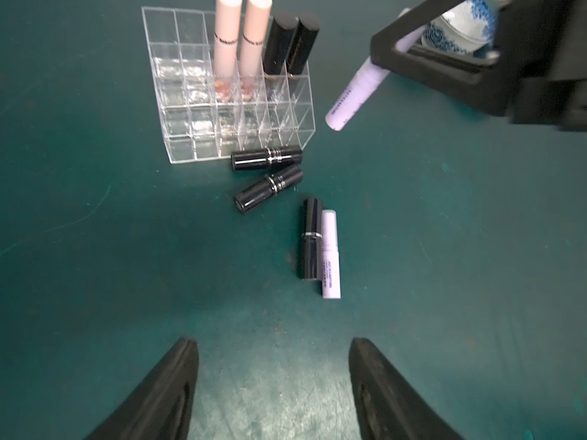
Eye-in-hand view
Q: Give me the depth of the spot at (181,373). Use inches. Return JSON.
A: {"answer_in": 3.2}
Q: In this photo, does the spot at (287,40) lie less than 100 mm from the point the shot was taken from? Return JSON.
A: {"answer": false}
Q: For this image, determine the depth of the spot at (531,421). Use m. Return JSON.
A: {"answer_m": 0.282}
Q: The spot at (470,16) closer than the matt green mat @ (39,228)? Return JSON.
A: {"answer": false}
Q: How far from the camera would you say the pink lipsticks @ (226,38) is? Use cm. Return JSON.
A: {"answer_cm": 19.2}
